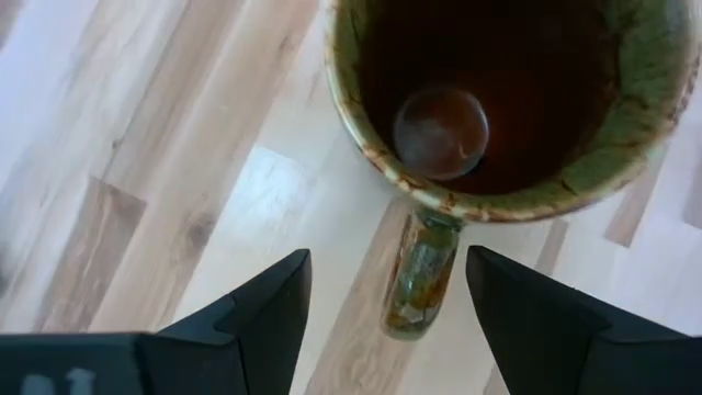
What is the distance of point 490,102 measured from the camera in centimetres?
18.9

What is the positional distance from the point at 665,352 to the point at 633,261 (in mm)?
196

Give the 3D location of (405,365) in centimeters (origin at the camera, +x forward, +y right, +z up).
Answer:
(19.9, 2.8, -9.3)

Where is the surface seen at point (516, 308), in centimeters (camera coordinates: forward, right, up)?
(7.8, 3.6, -2.4)

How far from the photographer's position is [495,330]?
8.9 cm

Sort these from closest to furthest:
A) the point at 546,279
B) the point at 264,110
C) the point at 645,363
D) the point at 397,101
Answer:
the point at 645,363, the point at 546,279, the point at 397,101, the point at 264,110

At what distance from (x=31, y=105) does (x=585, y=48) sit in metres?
0.297

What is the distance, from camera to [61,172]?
0.700 feet

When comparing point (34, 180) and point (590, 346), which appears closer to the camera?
point (590, 346)

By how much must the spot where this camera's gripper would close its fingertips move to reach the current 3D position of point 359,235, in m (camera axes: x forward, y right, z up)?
(0.096, -0.007, -0.001)

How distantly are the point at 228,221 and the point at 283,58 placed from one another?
10.3cm

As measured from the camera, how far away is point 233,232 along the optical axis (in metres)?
0.207

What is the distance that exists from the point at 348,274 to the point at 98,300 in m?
0.148

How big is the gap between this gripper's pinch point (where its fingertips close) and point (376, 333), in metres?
0.107

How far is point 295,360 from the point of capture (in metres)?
0.089

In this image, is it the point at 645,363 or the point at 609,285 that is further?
the point at 609,285

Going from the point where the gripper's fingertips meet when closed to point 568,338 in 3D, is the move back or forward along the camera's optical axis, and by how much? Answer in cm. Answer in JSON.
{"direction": "back", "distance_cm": 4.7}

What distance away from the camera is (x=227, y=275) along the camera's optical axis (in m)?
0.205

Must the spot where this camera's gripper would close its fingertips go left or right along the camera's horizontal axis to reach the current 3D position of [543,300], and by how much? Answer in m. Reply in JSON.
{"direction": "right", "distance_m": 0.027}

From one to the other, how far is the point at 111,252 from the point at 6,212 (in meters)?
0.070

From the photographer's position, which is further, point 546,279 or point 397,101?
point 397,101

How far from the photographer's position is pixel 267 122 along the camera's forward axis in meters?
0.212

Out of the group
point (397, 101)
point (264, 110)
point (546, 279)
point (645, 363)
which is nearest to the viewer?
point (645, 363)

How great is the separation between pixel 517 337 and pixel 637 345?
3.1 centimetres

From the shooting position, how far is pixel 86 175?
21.3 cm

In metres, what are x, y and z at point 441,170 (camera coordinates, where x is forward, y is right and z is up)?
(0.194, 0.047, 0.017)

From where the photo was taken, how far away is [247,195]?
209 mm
